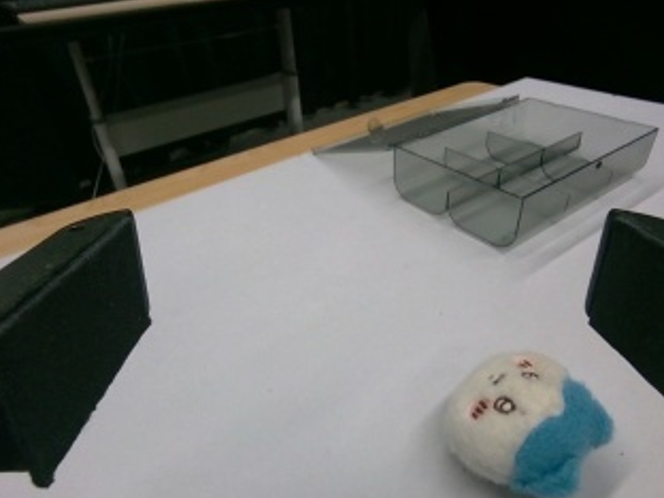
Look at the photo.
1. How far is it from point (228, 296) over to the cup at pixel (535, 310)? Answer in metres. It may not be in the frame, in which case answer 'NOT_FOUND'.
NOT_FOUND
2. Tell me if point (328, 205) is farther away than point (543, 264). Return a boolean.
true
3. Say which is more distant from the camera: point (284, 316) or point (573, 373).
point (284, 316)
